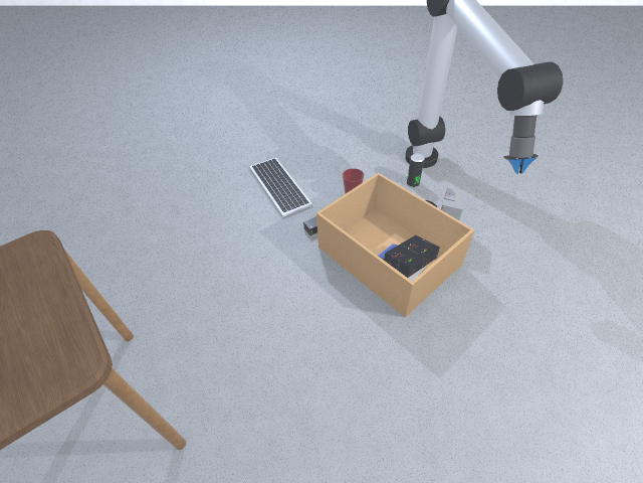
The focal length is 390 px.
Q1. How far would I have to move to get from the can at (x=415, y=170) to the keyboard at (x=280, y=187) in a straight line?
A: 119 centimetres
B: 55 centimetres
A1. B

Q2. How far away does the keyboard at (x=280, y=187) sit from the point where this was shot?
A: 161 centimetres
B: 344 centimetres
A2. A

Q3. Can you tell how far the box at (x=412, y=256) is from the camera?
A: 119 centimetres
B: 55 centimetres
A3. A

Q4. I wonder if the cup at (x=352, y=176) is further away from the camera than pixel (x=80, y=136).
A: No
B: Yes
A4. A

